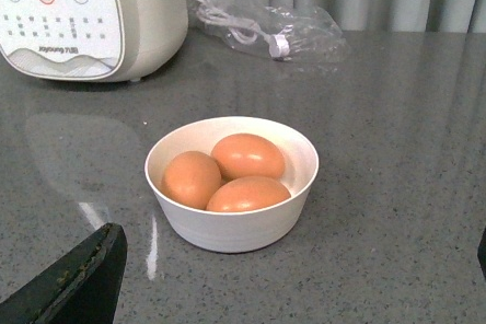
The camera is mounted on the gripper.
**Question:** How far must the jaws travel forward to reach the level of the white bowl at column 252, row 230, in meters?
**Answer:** 0.128m.

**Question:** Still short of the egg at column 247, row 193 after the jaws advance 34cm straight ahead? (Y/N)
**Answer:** N

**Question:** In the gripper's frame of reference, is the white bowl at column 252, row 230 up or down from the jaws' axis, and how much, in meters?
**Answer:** The gripper should go 0.114m down.

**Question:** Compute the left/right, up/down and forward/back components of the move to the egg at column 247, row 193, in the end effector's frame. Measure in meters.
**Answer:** Move the gripper 0.015m to the left, 0.097m down and 0.144m forward.

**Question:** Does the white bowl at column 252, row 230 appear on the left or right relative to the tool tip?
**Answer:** Left!

